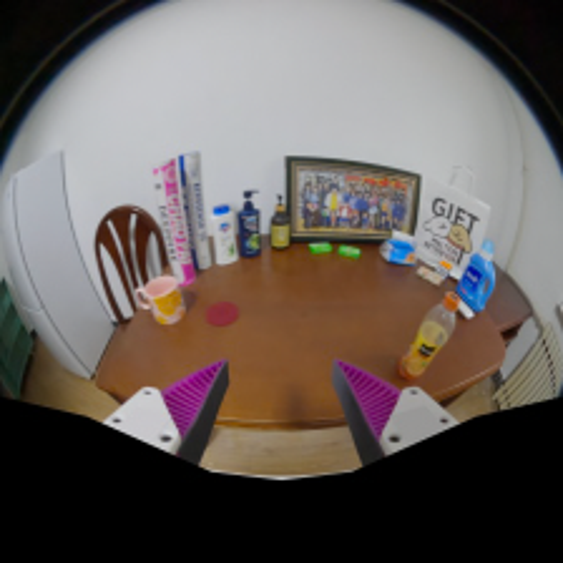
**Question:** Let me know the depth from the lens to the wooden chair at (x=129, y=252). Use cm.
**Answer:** It's about 80.7 centimeters away.

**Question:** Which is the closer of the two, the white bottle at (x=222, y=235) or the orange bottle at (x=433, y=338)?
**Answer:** Closer: the orange bottle

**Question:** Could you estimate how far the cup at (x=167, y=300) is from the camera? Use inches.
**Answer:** Estimated at 18.6 inches.

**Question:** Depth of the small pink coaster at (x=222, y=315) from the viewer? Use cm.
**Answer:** Maybe 55.2 centimeters.

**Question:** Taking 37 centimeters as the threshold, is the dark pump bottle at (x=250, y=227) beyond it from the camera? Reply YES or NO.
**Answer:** YES.

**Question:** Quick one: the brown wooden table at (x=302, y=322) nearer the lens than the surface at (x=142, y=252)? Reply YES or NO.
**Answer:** YES.

